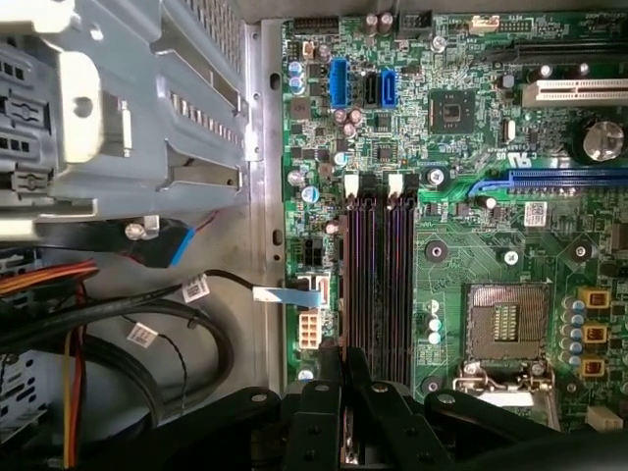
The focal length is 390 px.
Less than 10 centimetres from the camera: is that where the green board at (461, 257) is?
no
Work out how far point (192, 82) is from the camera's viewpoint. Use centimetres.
Depth: 12.5 centimetres.
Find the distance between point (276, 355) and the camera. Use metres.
0.225 metres.
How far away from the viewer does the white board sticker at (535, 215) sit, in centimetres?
The camera is 20.1 centimetres from the white board sticker at (535, 215).
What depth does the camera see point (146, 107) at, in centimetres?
Looks like 9.2 centimetres.
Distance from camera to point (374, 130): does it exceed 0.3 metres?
no
